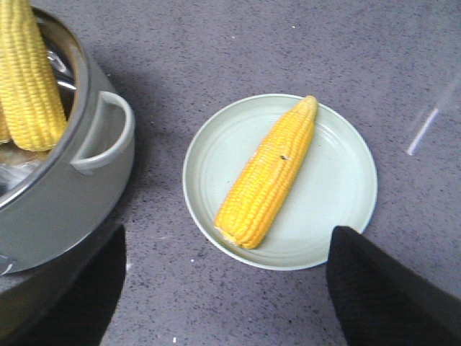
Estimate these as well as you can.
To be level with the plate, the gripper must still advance 0.232m.
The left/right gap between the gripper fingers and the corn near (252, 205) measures 0.022m right.
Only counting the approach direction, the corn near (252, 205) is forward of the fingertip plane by 0.190m.
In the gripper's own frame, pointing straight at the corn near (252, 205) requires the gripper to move down.
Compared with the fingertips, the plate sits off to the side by 0.109m right.
